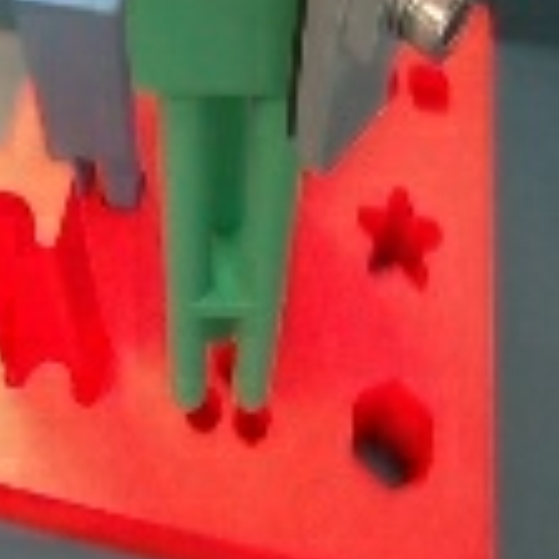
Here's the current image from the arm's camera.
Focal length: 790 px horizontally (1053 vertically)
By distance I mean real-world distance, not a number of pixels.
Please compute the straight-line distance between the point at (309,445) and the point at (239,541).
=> 1.6 inches
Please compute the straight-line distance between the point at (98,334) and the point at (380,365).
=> 4.7 inches
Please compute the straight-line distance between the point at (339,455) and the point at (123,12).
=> 6.2 inches
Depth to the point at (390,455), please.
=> 14.7 inches
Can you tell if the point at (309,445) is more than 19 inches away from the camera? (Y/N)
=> N
